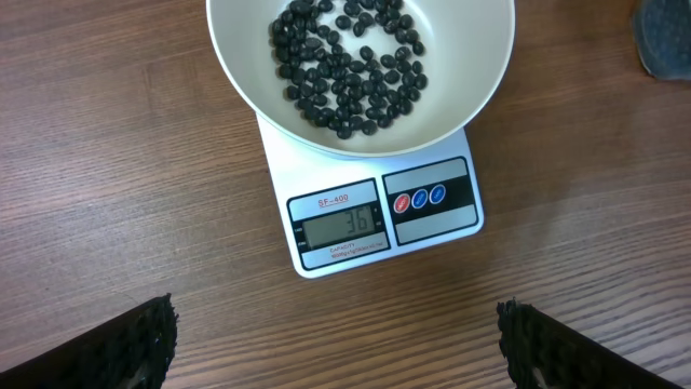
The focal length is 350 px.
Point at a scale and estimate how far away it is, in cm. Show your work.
Pixel: (370, 209)
Edges: (278, 199), (468, 152)
Apparent size = sqrt((468 - 278)^2 + (199 - 152)^2) = 196 px
Real size: about 14.9 cm
Distance from the camera = focal length * real size / apparent size = 350 * 14.9 / 196 = 26.6 cm
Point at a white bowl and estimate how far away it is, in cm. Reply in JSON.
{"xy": [466, 27], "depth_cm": 22.5}
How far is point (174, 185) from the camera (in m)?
0.270
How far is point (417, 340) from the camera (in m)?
0.279
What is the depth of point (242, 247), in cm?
27.1
